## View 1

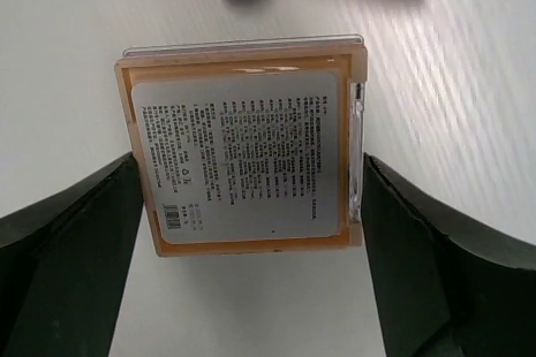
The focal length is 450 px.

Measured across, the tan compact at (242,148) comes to 0.072 metres.
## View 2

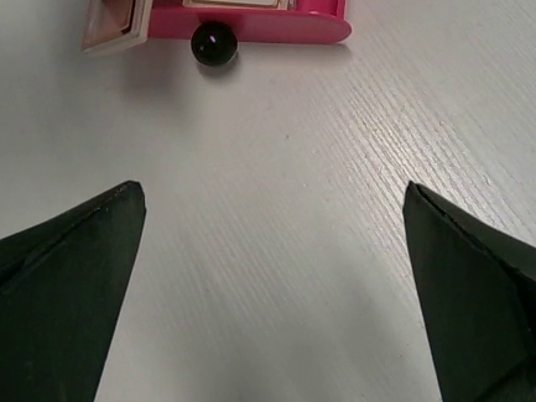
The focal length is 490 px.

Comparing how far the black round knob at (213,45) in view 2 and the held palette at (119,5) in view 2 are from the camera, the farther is the black round knob.
